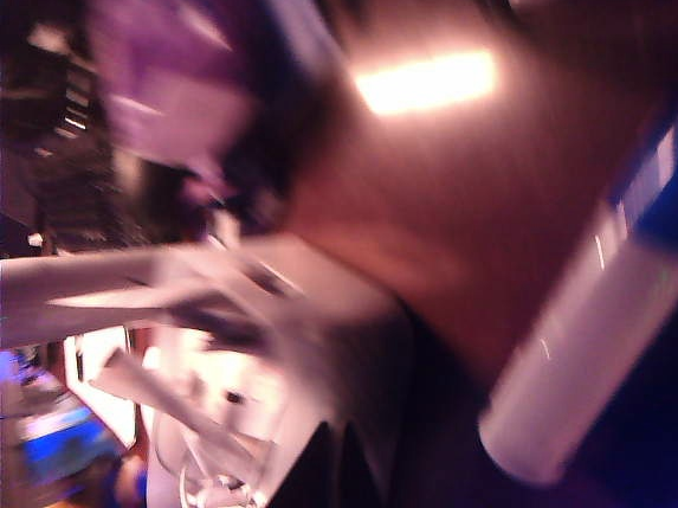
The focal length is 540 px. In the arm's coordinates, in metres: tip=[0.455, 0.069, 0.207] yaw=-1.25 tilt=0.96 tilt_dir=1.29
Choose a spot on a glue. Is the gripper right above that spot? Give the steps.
Glue: pixel (592, 354)
Spot straight below the gripper: (654, 328)
Error right in the picture: about -0.018 m
Error up in the picture: about -0.012 m
Picture right, in the arm's axes = (cos(yaw), sin(yaw)) = (cos(-1.25), sin(-1.25)) = (0.315, -0.949)
Picture up, in the arm's axes = (-sin(yaw), cos(yaw)) = (0.949, 0.315)
Move = error right * picture right + error up * picture up = -0.018 * (0.315, -0.949) + (-0.012) * (0.949, 0.315) = (-0.017, 0.013) m
New position = tip + move = (0.455, 0.069) + (-0.017, 0.013) = (0.438, 0.082) m
Length of the move = sqrt((-0.017)^2 + 0.013^2) = 0.021 m
Lined up (within 0.02 m)? 0.021 >= 0.02, so no
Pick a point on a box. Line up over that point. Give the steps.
Box: pixel (355, 343)
Spot straight below the gripper: (654, 328)
Error right in the picture: about -0.135 m
Error up in the picture: about -0.034 m
Picture right, in the arm's axes = (cos(yaw), sin(yaw)) = (cos(-1.25), sin(-1.25)) = (0.315, -0.949)
Picture up, in the arm's axes = (-sin(yaw), cos(yaw)) = (0.949, 0.315)
Move = error right * picture right + error up * picture up = -0.135 * (0.315, -0.949) + (-0.034) * (0.949, 0.315) = (-0.075, 0.117) m
New position = tip + move = (0.455, 0.069) + (-0.075, 0.117) = (0.380, 0.186) m
Length of the move = sqrt((-0.075)^2 + 0.117^2) = 0.139 m
Lined up to begin with (within 0.02 m)? 0.139 >= 0.02, so no
